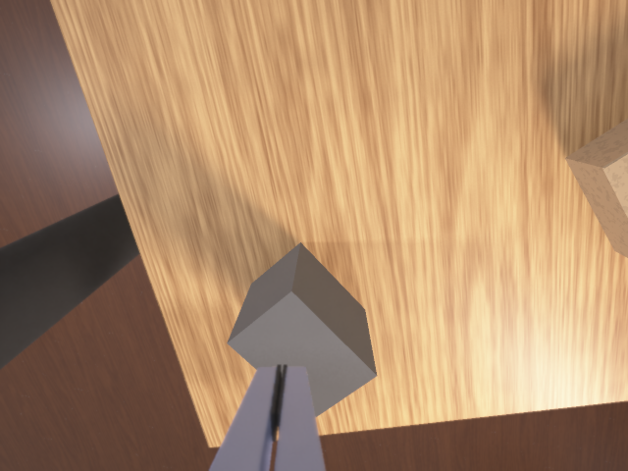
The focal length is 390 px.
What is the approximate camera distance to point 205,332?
11.71 inches

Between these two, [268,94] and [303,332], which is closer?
[303,332]

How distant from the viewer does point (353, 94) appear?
9.31 inches

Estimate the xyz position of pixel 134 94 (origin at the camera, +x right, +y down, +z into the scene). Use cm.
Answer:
(-11.2, -8.8, 24.1)

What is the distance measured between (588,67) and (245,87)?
0.20m

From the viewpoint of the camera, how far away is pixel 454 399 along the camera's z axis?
0.31 m

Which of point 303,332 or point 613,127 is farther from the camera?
point 613,127

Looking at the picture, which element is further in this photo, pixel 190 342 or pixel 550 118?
pixel 190 342

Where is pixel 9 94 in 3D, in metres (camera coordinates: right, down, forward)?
(-0.765, -0.353, 0.969)

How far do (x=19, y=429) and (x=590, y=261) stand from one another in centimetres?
175.3

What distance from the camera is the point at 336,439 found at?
1312 mm

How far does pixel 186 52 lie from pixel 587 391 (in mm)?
380

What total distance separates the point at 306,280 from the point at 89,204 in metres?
1.04

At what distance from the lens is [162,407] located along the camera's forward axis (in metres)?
1.29

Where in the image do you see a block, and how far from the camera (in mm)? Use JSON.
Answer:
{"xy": [306, 328], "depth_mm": 209}

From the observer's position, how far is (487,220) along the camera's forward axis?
0.854 feet

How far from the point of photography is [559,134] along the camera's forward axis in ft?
0.79

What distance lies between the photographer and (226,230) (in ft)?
0.88
